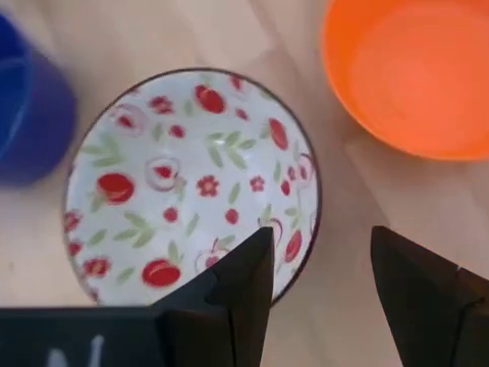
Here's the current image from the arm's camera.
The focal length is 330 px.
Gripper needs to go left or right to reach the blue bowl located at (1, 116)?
Left.
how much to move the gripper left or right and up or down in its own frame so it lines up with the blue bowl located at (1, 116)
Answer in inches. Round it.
Left 9 in / up 1 in.
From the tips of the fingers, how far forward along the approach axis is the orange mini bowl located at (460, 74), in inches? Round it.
About 4 in.
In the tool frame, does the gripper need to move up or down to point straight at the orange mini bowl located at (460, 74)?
Up.
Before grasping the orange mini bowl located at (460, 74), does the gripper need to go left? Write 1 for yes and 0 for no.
0
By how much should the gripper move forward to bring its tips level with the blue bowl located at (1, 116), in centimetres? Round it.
About 14 cm.
